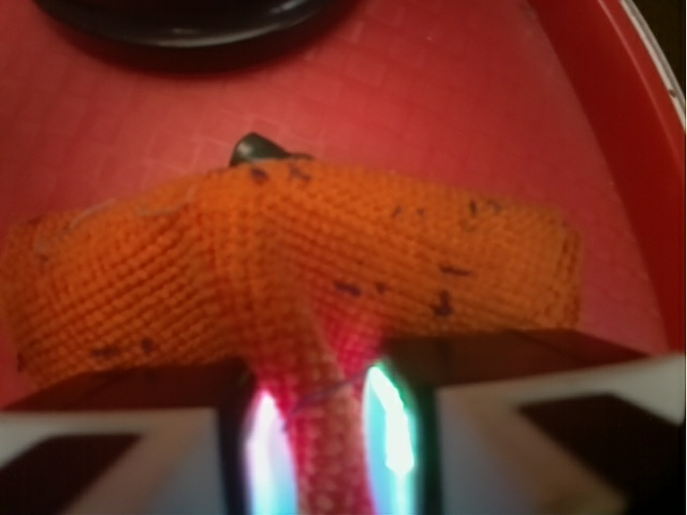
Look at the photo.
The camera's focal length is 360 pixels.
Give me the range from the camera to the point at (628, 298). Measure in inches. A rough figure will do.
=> Depth: 4 in.
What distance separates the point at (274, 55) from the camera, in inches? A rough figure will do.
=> Roughly 3 in.
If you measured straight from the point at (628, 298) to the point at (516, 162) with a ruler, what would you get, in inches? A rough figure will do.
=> About 2 in.
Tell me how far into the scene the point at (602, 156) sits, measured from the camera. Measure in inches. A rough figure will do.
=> Looks like 4 in.
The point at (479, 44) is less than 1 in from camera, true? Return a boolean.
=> false
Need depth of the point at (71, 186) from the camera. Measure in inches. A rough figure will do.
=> Close to 3 in.
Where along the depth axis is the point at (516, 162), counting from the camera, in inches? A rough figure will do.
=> It's roughly 3 in from the lens.
